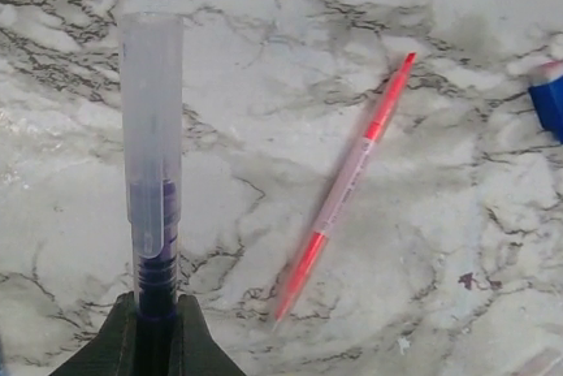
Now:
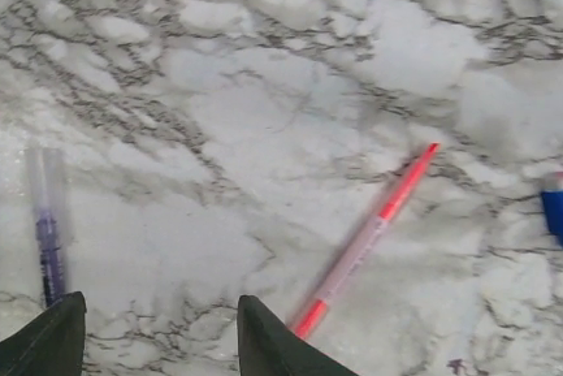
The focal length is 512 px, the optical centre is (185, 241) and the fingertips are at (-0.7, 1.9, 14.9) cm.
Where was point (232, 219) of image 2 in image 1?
[214, 163]
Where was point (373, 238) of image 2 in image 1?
[362, 161]
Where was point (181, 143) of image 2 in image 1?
[149, 93]
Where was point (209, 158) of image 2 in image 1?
[181, 104]
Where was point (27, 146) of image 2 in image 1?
out of view
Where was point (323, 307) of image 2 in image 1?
[321, 240]
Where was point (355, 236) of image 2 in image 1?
[343, 162]
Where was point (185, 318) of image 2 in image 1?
[183, 272]
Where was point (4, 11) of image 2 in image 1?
out of view
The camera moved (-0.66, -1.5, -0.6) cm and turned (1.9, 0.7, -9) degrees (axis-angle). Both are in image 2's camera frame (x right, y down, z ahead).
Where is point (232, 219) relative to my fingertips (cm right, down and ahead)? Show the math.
In image 1: (214, 163)
Lens distortion: small
Corrected for the turn = (214, 163) rotated by (-1.9, -0.7, 9) degrees = (218, 185)
Shift in y = 185 - 219 = -34 px
Pixels from centre = 185 - 241 = -56 px
Depth = (focal length · move down - pixels from centre · move ahead) / shift = (512 · (-1.5) - (-56) · (-0.6)) / (-34) = (-768 - 33.6) / (-34) = -801.6 / (-34) = 23.6 cm
Right of the camera = (x - centre x) · depth / focal length = (232 - 185) · 23.6 / 512 = 2.2 cm
Down from the camera = (y - centre y) · depth / focal length = (219 - 241) · 23.6 / 512 = -1.0 cm
Offset = (right, down, depth) - fingertips = (2.2, -1.0, 23.6) - (-0.7, 1.9, 14.9) = (2.9, -2.9, 8.7) cm
Would the fingertips close on that exact spot? no
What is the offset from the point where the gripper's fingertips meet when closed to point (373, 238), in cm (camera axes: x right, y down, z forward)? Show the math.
In image 1: (362, 161)
Lens distortion: small
Corrected for the turn = (362, 161) rotated by (-1.9, -0.7, 9) degrees = (363, 206)
Shift in y = 206 - 238 = -32 px
Pixels from centre = 206 - 241 = -35 px
Depth = (focal length · move down - pixels from centre · move ahead) / shift = (512 · (-1.5) - (-35) · (-0.6)) / (-32) = (-768 - 21) / (-32) = -789 / (-32) = 24.7 cm
Right of the camera = (x - centre x) · depth / focal length = (373 - 185) · 24.7 / 512 = 9.1 cm
Down from the camera = (y - centre y) · depth / focal length = (238 - 241) · 24.7 / 512 = -0.1 cm
Offset = (right, down, depth) - fingertips = (9.1, -0.1, 24.7) - (-0.7, 1.9, 14.9) = (9.8, -2.0, 9.8) cm
Would the fingertips close on that exact spot? no
